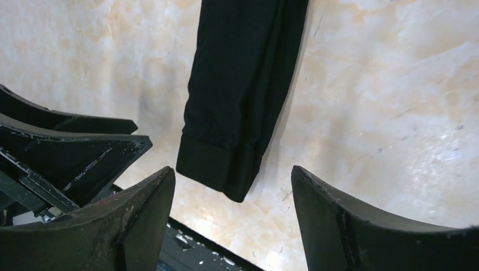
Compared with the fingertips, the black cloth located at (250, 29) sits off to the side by 1.3 cm right.
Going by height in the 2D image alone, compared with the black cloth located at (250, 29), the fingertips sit lower.
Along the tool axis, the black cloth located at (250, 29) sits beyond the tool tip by 11.5 cm.
